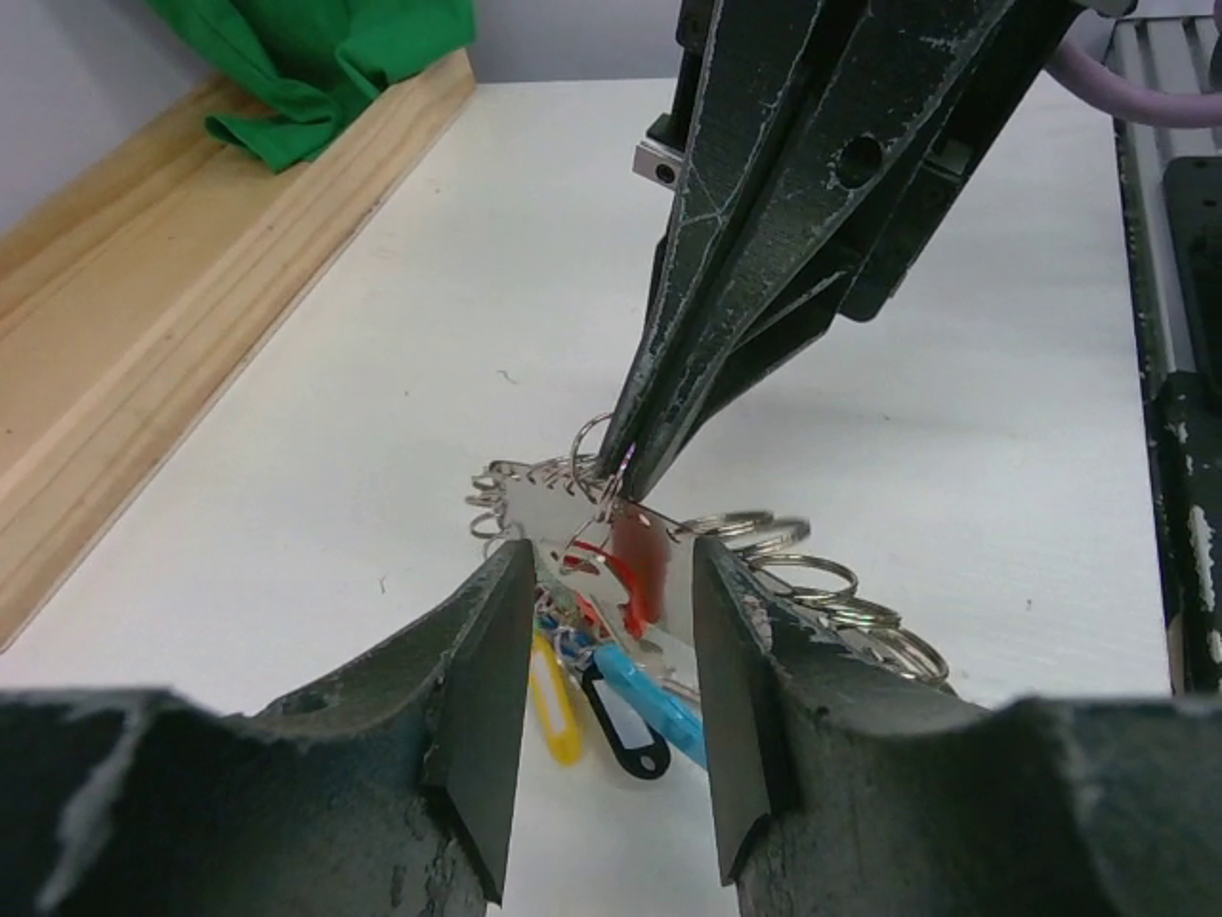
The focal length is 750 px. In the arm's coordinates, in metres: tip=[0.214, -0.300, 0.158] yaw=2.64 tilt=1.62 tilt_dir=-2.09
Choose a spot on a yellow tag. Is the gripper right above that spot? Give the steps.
Yellow tag: pixel (548, 692)
Where the gripper would land: (703, 796)
Error right in the image: about -0.051 m
Error up in the image: about 0.036 m
Image right, in the arm's axes = (cos(yaw), sin(yaw)) = (cos(2.64), sin(2.64)) = (-0.877, 0.481)
Image up, in the arm's axes = (-sin(yaw), cos(yaw)) = (-0.481, -0.877)
Move = error right * image right + error up * image up = -0.051 * (-0.877, 0.481) + 0.036 * (-0.481, -0.877) = (0.027, -0.056) m
New position = tip + move = (0.214, -0.300) + (0.027, -0.056) = (0.241, -0.356) m
Distance to move = sqrt(0.027^2 + (-0.056)^2) = 0.062 m
Lined up (within 0.02 m)? 0.062 >= 0.02, so no
